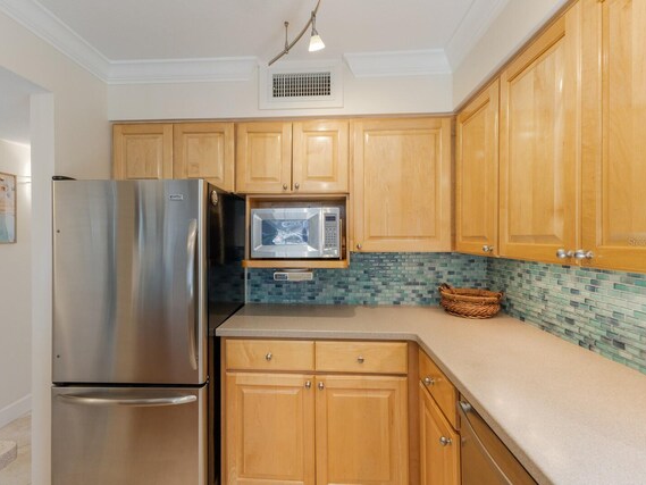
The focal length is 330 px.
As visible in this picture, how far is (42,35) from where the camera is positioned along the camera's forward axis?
146cm

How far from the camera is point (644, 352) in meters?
1.11

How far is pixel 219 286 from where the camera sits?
1.65m

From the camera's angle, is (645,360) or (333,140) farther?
(333,140)

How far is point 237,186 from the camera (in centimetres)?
194

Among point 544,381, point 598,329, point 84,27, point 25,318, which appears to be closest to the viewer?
point 544,381

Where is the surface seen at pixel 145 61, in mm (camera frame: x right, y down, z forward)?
(-1038, -1055, 1866)

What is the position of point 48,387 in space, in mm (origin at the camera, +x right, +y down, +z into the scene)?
(-1331, 703, 1520)

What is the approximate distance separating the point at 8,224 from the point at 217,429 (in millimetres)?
2260

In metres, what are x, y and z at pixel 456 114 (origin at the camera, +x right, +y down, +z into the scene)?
(0.76, -0.73, 1.91)

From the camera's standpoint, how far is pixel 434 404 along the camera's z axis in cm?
135

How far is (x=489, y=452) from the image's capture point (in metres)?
0.91

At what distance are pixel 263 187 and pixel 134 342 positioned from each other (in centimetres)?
105

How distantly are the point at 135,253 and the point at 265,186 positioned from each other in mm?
803

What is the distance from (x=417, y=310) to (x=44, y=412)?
2013 millimetres

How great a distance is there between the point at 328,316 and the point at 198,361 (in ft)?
2.42

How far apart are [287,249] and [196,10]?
1.21m

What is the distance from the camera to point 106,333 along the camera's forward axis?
56.6 inches

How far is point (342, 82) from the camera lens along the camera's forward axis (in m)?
1.90

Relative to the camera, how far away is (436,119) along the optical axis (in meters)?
1.93

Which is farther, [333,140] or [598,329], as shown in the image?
[333,140]

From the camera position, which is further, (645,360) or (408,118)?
(408,118)

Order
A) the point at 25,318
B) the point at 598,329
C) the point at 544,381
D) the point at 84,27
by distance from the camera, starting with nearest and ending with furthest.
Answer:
the point at 544,381, the point at 598,329, the point at 84,27, the point at 25,318
